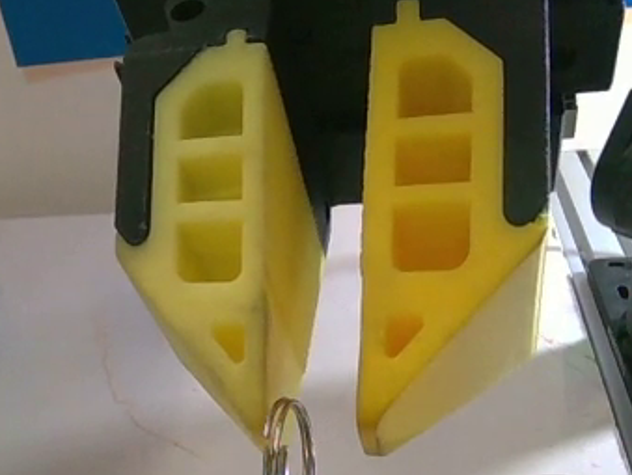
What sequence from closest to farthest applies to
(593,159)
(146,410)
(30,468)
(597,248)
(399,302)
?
(399,302) < (30,468) < (146,410) < (597,248) < (593,159)

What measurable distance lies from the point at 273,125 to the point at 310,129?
0.03m

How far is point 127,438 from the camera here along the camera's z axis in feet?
1.34

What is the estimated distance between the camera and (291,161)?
13.5 centimetres

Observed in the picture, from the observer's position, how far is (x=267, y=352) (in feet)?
0.35

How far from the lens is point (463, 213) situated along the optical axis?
10.5 cm

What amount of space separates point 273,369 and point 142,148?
42mm

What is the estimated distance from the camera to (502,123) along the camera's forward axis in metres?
0.11

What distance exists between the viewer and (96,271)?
59.4 cm

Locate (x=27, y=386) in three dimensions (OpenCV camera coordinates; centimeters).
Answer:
(-19.0, 9.8, 46.2)

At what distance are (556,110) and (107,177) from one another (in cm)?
68.0

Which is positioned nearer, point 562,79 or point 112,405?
point 562,79

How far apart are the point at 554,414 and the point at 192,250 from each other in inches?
13.04

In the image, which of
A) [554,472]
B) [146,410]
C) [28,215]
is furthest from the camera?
[28,215]

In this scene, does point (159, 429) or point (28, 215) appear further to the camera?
point (28, 215)

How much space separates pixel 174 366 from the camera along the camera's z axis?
468 mm

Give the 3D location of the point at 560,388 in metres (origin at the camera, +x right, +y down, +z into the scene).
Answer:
(0.136, 0.085, 0.415)

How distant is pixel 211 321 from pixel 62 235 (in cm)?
59.3

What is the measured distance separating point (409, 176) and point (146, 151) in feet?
0.14

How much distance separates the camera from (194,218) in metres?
0.11

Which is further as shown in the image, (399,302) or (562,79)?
(562,79)

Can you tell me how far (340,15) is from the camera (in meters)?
0.14

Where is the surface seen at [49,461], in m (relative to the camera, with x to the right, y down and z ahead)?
(-0.151, 0.127, 0.398)
